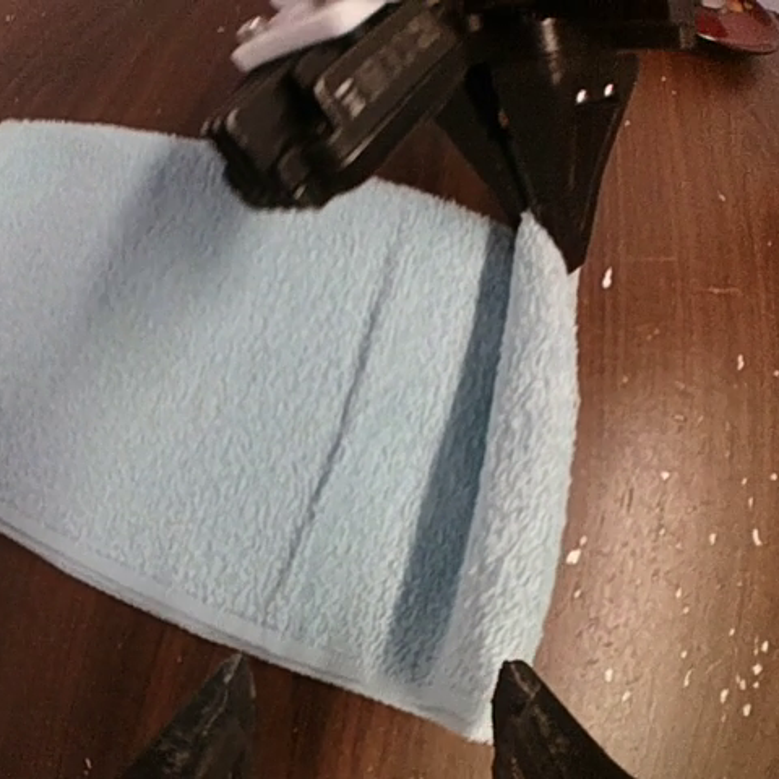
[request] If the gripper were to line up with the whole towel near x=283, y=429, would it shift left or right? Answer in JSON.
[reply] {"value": "left"}
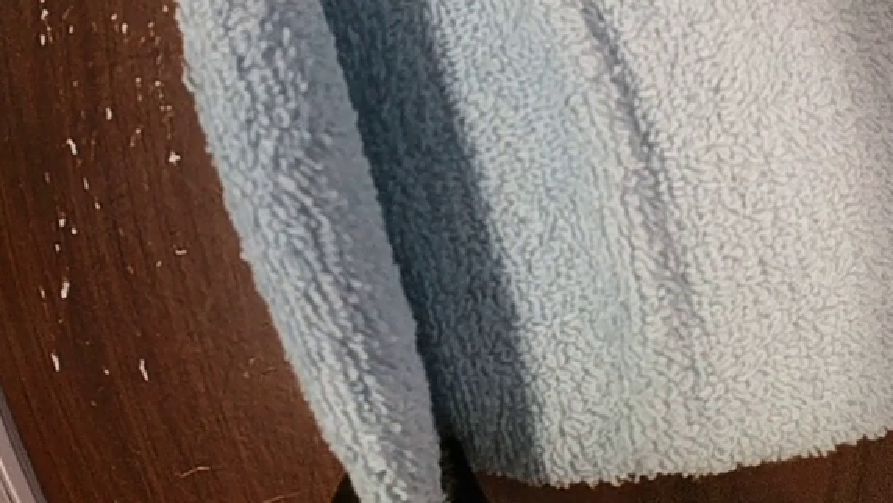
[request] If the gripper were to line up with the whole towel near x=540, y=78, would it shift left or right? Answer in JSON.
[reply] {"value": "right"}
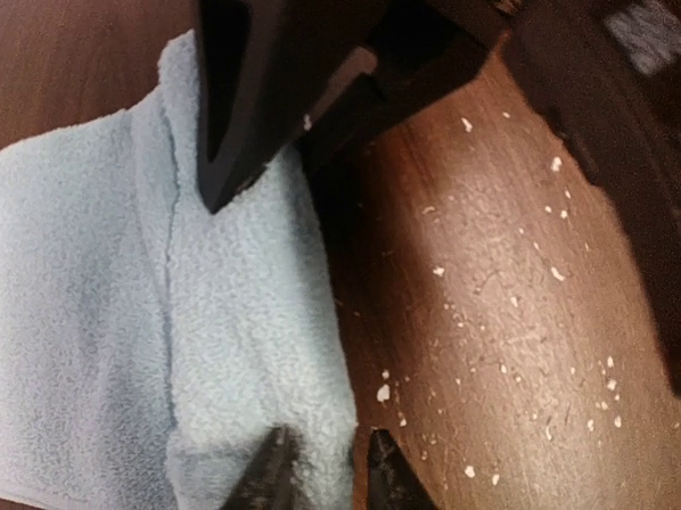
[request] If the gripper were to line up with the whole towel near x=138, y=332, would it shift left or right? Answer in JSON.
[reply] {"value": "left"}
